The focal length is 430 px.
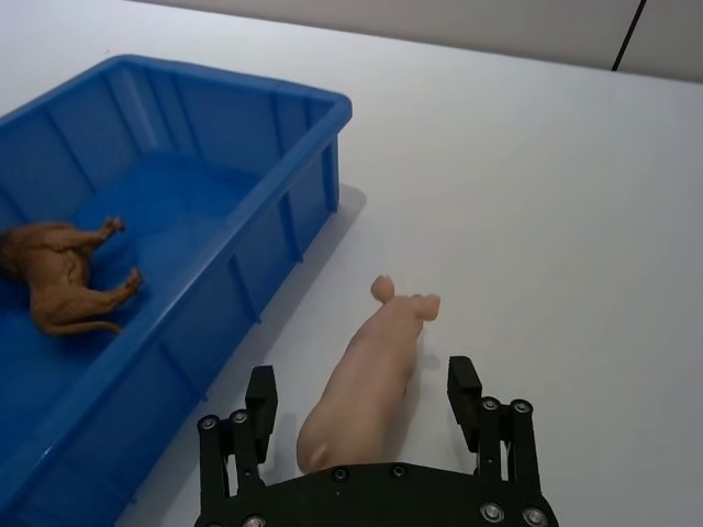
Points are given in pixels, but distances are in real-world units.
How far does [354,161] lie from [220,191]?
10.0 centimetres

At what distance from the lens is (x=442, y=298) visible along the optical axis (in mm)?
238

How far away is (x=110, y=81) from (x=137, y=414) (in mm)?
232

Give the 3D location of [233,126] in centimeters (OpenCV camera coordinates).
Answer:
(-7.7, -9.1, 28.7)

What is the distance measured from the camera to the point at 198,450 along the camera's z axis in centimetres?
18.5

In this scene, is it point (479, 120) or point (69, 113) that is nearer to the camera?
point (69, 113)

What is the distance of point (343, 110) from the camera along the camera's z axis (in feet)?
0.784

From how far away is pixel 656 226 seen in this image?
270 mm

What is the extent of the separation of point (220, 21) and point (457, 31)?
282mm

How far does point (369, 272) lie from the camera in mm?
251

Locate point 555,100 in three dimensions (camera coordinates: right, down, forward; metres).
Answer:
(0.181, -0.143, 0.376)

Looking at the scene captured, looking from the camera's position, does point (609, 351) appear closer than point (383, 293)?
No

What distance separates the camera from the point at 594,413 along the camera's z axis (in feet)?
0.632

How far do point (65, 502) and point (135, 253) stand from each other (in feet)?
0.507

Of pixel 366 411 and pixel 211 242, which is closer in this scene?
pixel 366 411

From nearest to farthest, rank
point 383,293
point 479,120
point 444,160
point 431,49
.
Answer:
point 383,293
point 444,160
point 479,120
point 431,49

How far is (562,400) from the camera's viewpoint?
19.7 cm

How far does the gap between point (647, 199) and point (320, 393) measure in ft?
0.829

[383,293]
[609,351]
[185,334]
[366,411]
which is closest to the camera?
[366,411]

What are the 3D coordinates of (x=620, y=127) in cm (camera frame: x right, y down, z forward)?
(21.9, -11.0, 34.6)

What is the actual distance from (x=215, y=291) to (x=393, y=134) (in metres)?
0.222

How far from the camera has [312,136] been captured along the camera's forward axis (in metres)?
0.221

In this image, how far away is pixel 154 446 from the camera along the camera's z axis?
0.176m
